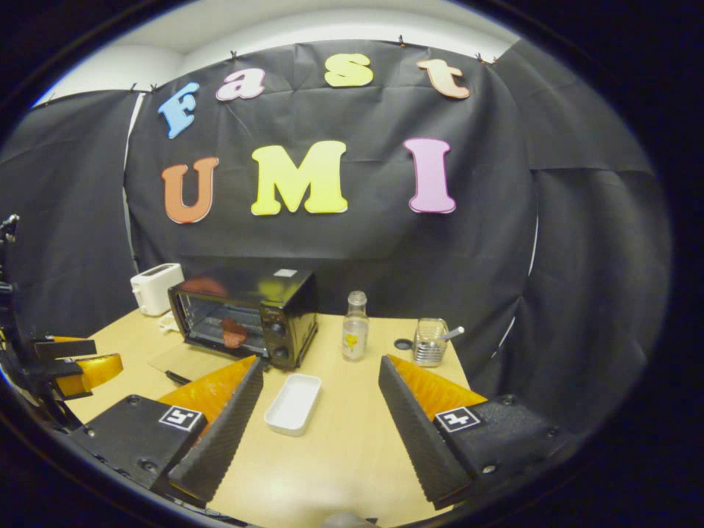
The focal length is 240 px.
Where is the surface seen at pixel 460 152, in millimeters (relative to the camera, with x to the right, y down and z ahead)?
(395, -434, 670)

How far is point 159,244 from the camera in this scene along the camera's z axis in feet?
2.805

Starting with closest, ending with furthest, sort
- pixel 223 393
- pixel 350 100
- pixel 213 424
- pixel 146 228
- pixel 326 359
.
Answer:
pixel 213 424 → pixel 223 393 → pixel 326 359 → pixel 350 100 → pixel 146 228

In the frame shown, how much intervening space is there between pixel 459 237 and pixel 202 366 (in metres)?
0.889

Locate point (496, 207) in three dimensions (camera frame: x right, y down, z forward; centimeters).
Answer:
(52.1, -22.5, 70.0)

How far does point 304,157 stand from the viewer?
0.752 metres

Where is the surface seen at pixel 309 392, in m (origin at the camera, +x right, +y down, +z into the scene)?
(-0.076, 0.291, 0.398)

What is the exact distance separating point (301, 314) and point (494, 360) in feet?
2.968

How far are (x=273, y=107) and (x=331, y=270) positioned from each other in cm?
77.8

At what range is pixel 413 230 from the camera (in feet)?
2.518

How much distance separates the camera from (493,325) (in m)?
0.809

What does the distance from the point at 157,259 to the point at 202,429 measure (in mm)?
1237

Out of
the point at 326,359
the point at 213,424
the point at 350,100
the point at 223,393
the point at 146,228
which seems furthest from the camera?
the point at 146,228

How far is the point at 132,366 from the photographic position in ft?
1.141

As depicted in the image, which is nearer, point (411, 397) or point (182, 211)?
point (411, 397)

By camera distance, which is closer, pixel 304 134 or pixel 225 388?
pixel 225 388

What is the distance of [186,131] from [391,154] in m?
0.902

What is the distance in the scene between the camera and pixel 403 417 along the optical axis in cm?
8.7

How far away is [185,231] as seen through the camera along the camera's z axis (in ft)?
2.714

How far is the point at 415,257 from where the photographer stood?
78.9cm

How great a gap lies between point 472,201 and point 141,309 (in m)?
1.291

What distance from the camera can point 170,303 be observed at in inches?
18.03

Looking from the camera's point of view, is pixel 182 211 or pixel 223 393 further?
pixel 182 211
